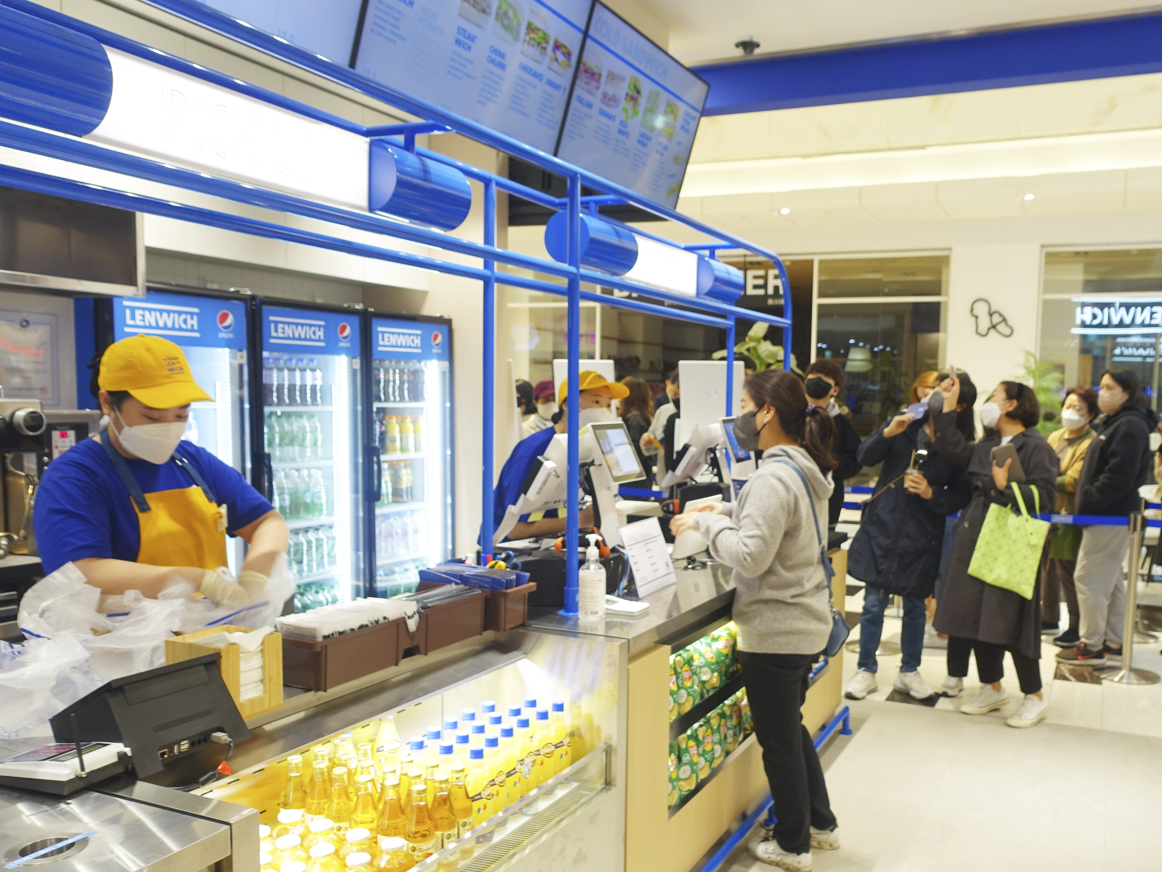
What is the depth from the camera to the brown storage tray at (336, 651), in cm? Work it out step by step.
Edges: (282, 664), (398, 649)
Actual size across the line of sight ≈ 25.9 cm
Size in pixels = √((398 − 282)² + (664 − 649)²) = 117 px
Focal length ≈ 990 px
Distance from the camera = focal length × actual size ÷ size in pixels = 990 × 25.9 ÷ 117 = 219.2 cm
